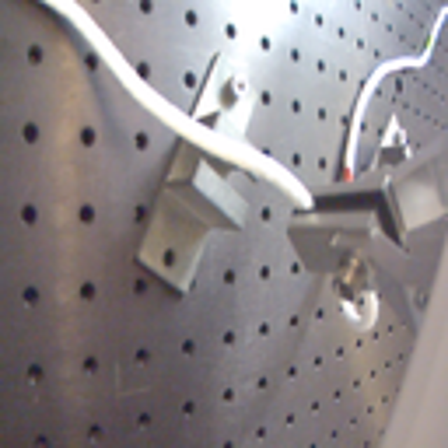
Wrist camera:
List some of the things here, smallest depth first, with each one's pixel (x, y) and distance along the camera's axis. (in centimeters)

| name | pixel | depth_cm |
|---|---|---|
| white cable | [225, 148] | 13.0 |
| metal bracket | [197, 197] | 15.2 |
| metal screw | [239, 89] | 18.0 |
| metal bracket | [393, 148] | 25.4 |
| white cable | [404, 64] | 27.8 |

